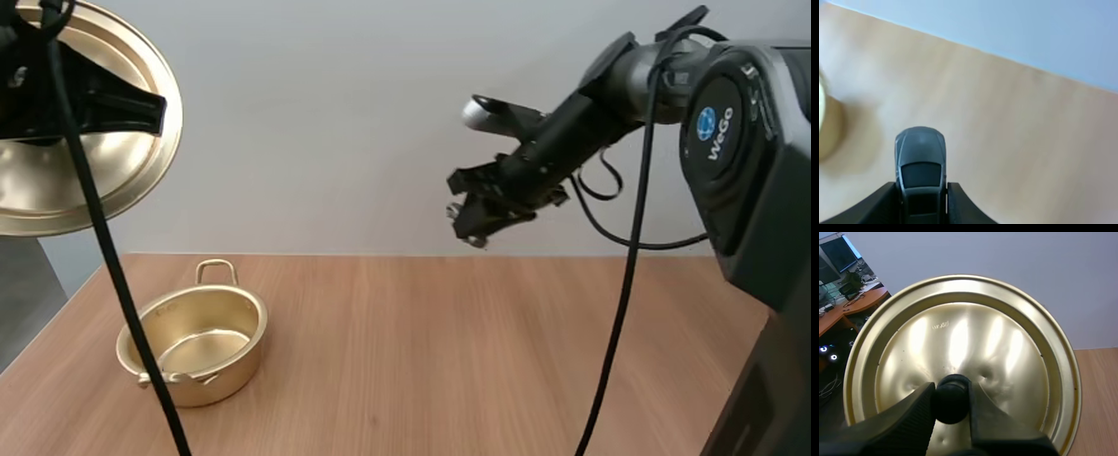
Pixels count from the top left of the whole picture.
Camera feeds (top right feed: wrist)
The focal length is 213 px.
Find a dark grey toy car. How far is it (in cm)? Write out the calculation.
Pixel: (921, 186)
Edge pixels: (899, 191), (946, 189)
Size in pixels = sqrt((946 - 899)^2 + (191 - 189)^2) = 47 px
True size ≈ 2.3 cm
Distance = focal length * true size / size in pixels = 213 * 2.3 / 47 = 10.4 cm
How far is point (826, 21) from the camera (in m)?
0.486
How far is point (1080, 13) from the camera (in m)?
0.273
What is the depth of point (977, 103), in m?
0.304
